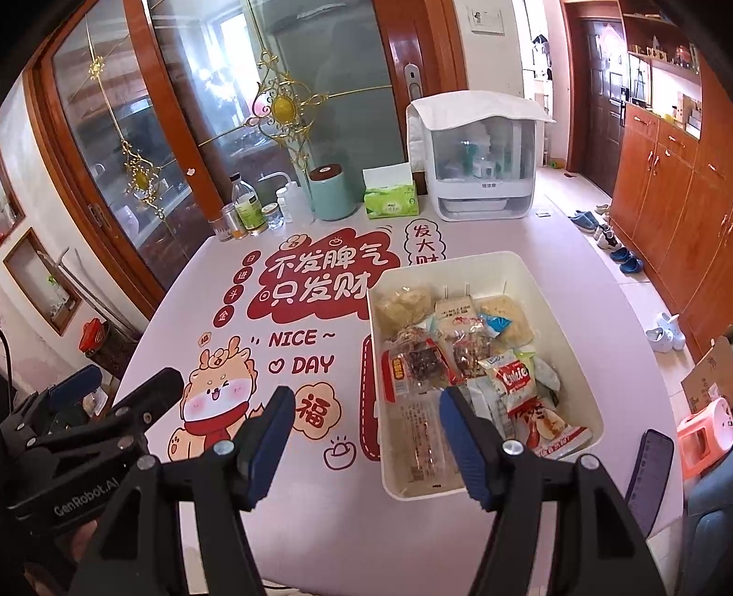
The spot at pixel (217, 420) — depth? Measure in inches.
15.4 inches.
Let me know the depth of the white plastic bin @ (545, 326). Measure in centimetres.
33.0 centimetres.
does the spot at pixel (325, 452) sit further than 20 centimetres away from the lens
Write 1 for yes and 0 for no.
1
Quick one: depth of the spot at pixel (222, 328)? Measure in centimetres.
54.3 centimetres.
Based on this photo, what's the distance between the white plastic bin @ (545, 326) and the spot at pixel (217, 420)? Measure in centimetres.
52.3 centimetres.
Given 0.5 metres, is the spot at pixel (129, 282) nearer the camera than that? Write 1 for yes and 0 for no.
0
